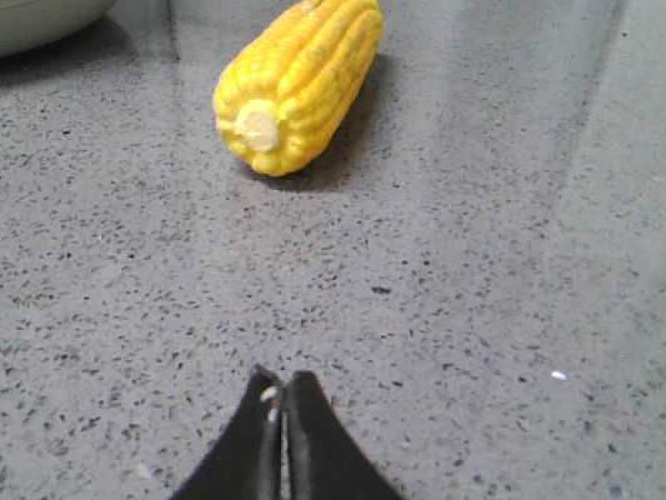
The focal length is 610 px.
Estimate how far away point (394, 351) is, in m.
0.177
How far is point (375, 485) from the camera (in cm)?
7.8
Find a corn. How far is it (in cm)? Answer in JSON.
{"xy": [283, 98], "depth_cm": 22.6}
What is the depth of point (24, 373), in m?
0.167
